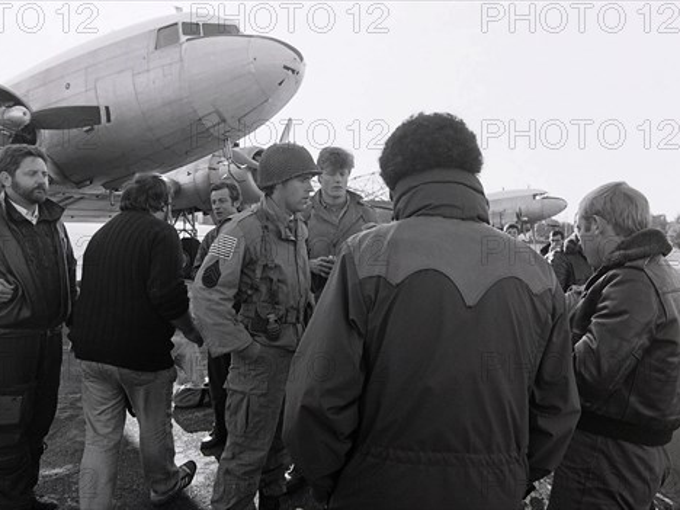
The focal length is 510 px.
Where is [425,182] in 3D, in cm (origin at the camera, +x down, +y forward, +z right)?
(-23, 162, 27)

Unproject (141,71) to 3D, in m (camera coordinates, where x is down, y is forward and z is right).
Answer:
(-3.56, 9.87, -3.86)

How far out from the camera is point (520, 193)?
142ft

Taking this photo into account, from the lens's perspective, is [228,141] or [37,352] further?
[228,141]

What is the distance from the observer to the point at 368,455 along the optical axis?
5.06 ft

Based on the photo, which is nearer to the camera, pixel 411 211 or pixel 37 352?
pixel 411 211

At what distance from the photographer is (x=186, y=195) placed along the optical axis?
12.8 m

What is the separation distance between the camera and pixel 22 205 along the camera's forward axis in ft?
10.6

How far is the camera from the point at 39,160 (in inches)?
128

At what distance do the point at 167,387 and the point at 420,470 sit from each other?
2.24 meters

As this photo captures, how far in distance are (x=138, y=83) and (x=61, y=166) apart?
8.46ft

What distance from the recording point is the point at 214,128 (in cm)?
1014

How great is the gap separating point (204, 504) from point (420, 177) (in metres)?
2.98

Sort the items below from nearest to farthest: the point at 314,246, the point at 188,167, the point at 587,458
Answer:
the point at 587,458
the point at 314,246
the point at 188,167

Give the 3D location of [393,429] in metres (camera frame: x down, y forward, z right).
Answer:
(0.51, 1.50, 0.16)

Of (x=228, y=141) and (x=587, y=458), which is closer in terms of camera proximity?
(x=587, y=458)

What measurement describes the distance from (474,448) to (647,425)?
117 centimetres

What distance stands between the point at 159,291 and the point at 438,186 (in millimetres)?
2027

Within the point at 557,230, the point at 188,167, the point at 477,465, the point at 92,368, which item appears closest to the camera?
the point at 477,465

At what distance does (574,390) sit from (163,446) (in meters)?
2.63

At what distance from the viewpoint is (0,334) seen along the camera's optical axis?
3.04 metres

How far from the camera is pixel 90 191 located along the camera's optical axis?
11870 mm

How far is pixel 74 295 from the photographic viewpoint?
3619 mm
